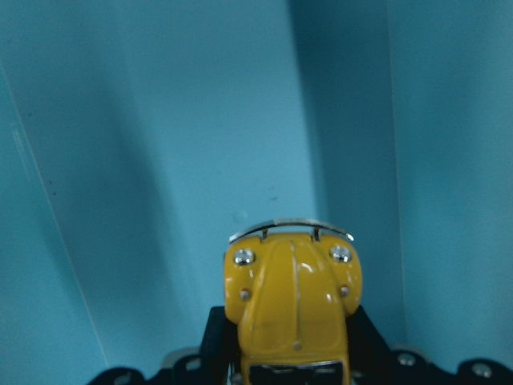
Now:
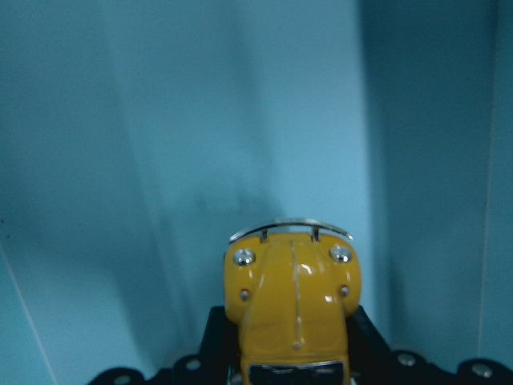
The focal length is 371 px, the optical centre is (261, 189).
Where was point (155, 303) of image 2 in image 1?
[161, 238]
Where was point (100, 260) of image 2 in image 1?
[122, 206]
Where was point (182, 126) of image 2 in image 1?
[177, 109]
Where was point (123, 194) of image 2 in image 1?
[137, 158]
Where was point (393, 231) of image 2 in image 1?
[329, 181]
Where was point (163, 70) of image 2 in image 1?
[164, 72]
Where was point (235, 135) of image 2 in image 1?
[214, 114]
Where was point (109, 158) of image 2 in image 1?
[128, 132]
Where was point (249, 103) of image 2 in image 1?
[223, 93]
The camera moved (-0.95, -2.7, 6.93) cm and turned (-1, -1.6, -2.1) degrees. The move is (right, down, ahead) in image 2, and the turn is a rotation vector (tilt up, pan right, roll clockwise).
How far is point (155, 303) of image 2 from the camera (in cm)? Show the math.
In image 1: (161, 238)
Lens distortion: small
Without the rotation = (161, 238) rotated by (1, 1.6, 2.1) degrees = (171, 228)
Disparity in y = 228 − 303 = -75 px
Pixels from centre = 228 − 189 = 39 px
Depth = (focal length × move down − pixels from centre × move ahead) / disparity = (371 × (-2.7) − 39 × 6.93) / (-75) = (-1001.7 − 270.27) / (-75) = -1271.97 / (-75) = 17.0 cm
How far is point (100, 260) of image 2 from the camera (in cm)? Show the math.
In image 1: (122, 206)
Lens distortion: small
Without the rotation = (122, 206) rotated by (1, 1.6, 2.1) degrees = (133, 195)
Disparity in y = 195 − 260 = -65 px
Pixels from centre = 195 − 189 = 6 px
Depth = (focal length × move down − pixels from centre × move ahead) / disparity = (371 × (-2.7) − 6 × 6.93) / (-65) = (-1001.7 − 41.58) / (-65) = -1043.28 / (-65) = 16.1 cm
